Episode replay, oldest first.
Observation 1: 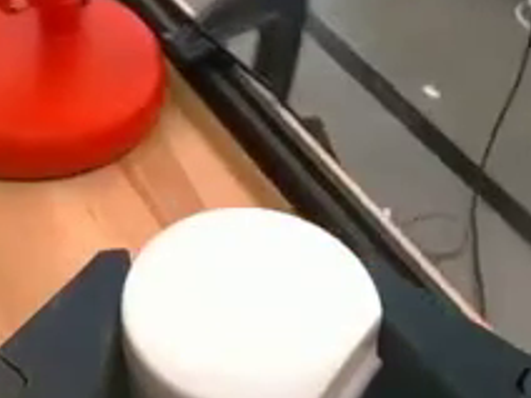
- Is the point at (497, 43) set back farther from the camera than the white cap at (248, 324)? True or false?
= true
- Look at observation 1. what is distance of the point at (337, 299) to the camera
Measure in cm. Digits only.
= 8.7
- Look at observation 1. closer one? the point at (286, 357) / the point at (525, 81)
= point at (286, 357)
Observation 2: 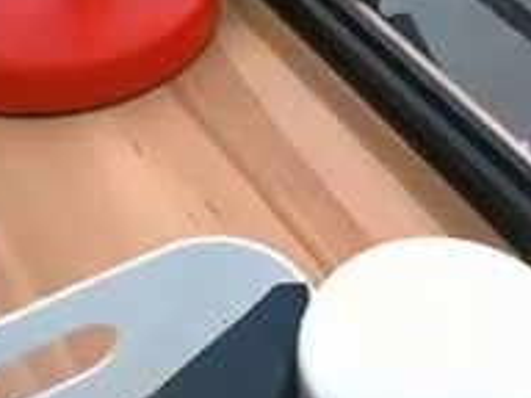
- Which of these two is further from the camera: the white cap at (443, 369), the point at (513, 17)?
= point at (513, 17)
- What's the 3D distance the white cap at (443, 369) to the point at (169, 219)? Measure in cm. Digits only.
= 26.0
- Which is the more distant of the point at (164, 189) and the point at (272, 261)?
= point at (164, 189)
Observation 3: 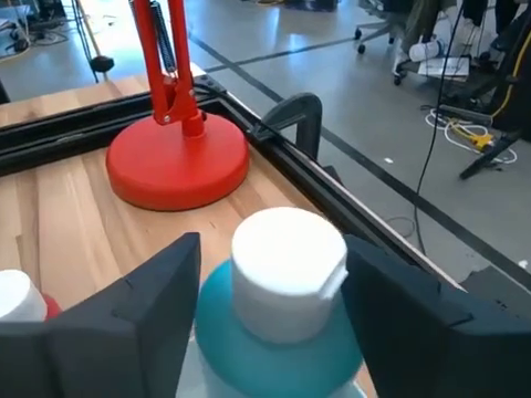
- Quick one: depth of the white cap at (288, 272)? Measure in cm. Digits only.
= 8.1
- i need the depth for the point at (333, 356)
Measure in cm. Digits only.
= 9.0
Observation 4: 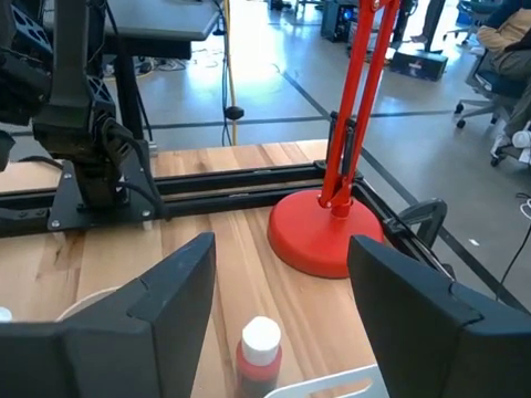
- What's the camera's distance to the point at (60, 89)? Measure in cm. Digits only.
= 32.2
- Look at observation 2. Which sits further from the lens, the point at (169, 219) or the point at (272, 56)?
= point at (272, 56)
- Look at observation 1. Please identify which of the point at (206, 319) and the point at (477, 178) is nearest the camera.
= point at (206, 319)
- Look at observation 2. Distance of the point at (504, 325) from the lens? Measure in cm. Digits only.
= 8.4
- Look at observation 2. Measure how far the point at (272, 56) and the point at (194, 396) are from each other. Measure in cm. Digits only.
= 33.2
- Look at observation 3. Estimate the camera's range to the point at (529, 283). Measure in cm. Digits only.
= 131.7
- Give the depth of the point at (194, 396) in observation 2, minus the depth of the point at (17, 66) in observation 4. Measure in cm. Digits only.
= -19.5
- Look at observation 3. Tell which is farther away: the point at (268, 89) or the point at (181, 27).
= point at (268, 89)
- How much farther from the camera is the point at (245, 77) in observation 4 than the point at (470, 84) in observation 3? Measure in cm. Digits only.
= 140.1
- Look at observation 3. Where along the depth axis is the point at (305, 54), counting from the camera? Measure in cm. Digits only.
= 294.5
